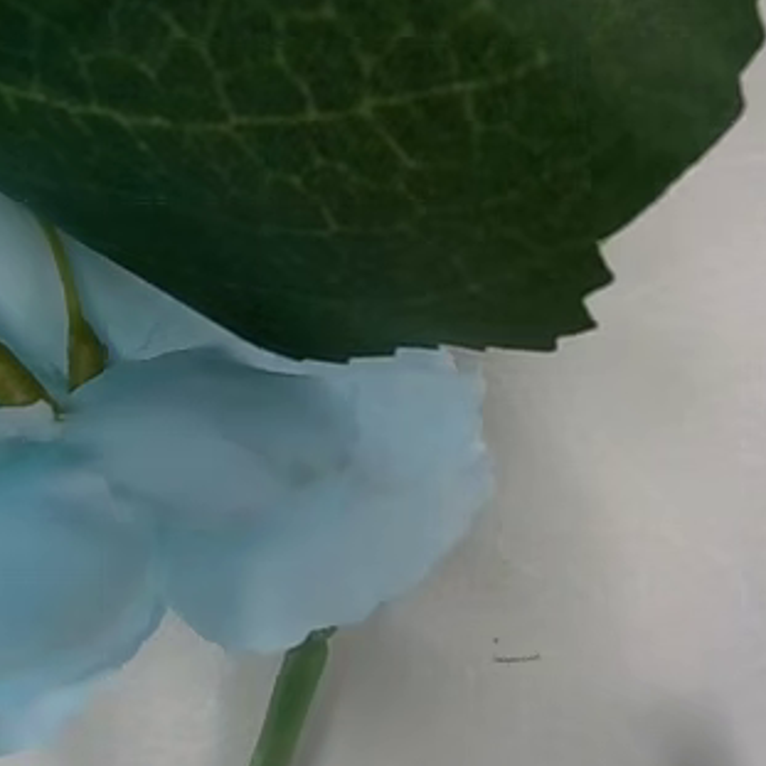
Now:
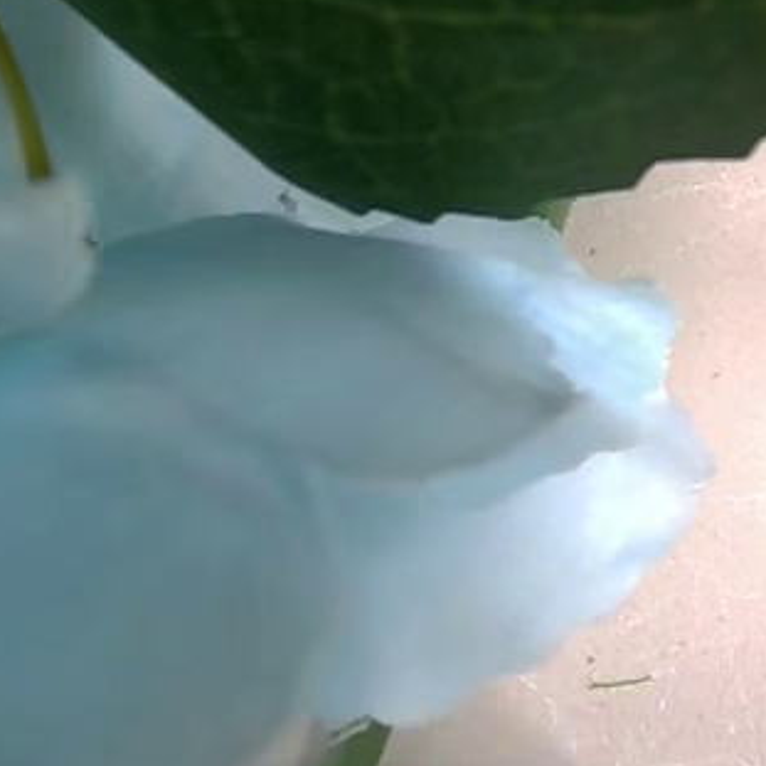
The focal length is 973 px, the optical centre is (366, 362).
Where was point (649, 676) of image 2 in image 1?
[538, 655]
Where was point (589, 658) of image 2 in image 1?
[494, 642]
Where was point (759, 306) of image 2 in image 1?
[612, 397]
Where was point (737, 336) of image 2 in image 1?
[597, 418]
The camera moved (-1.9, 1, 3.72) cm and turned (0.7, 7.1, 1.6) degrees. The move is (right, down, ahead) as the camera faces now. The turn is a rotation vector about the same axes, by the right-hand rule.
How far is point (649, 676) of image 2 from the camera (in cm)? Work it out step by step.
In image 1: (538, 655)
Lens distortion: small
Without the rotation = (538, 655) rotated by (-0.7, -7.1, -1.6) degrees = (424, 660)
Disparity in x = 424 - 649 = -225 px
Pixels from centre = 424 - 366 = 58 px
Depth = (focal length * move right - pixels from centre * move ahead) / disparity = (973 * (-1.9) - 58 * 3.72) / (-225) = (-1848.7 - 215.76) / (-225) = -2064.46 / (-225) = 9.2 cm
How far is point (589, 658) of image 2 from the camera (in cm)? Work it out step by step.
In image 1: (494, 642)
Lens distortion: small
Without the rotation = (494, 642) rotated by (-0.7, -7.1, -1.6) degrees = (381, 650)
Disparity in x = 381 - 589 = -208 px
Pixels from centre = 381 - 366 = 15 px
Depth = (focal length * move right - pixels from centre * move ahead) / disparity = (973 * (-1.9) - 15 * 3.72) / (-208) = (-1848.7 - 55.8) / (-208) = -1904.5 / (-208) = 9.2 cm
